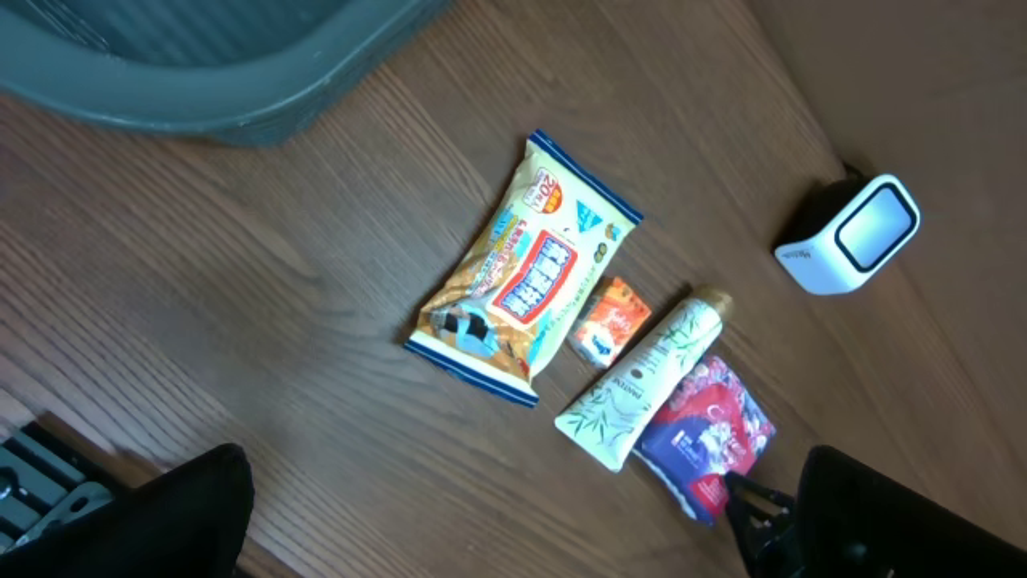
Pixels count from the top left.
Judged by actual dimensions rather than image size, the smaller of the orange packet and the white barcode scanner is the orange packet.
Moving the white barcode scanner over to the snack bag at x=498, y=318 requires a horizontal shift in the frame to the left.
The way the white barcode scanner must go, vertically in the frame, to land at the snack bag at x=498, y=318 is down.
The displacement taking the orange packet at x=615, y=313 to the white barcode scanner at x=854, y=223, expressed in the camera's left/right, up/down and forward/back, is 10.4 inches to the right, 3.7 inches up and 2.1 inches forward.
